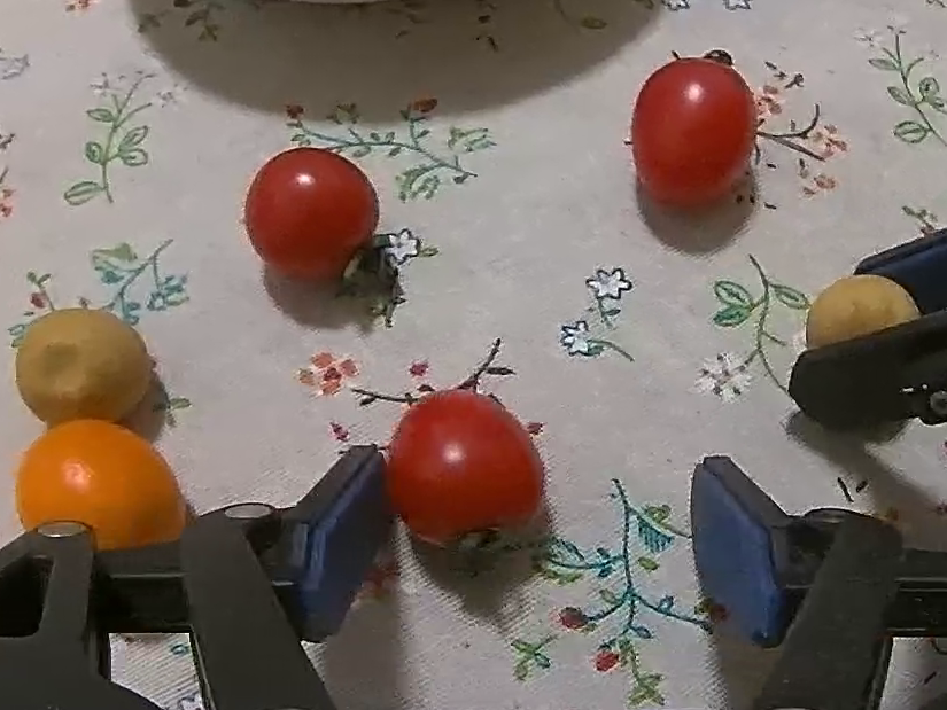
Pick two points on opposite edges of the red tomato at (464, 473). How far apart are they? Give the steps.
Physical size ≈ 2.5 cm
Edges: (444, 391), (479, 534)
Size in the image = √((479 - 444)² + (534 - 391)²) = 147 px
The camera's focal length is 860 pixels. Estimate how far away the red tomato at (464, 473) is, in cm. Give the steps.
Depth = focal length · physical size / size in the image = 860 · 2.5 / 147 = 14.6 cm
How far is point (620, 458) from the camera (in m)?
0.165
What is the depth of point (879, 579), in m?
0.087
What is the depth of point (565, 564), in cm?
15.3
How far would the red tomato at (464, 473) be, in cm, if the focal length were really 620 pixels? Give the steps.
Depth = focal length · physical size / size in the image = 620 · 2.5 / 147 = 10.5 cm
